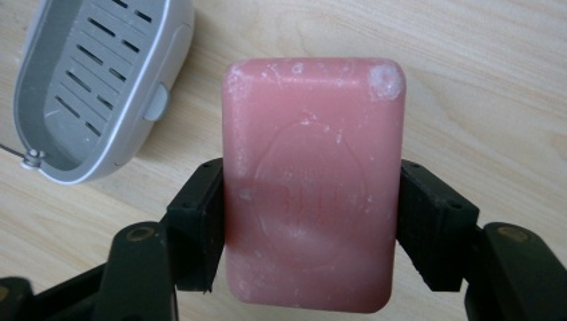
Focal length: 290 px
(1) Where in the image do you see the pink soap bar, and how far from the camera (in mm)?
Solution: (312, 181), 78 mm
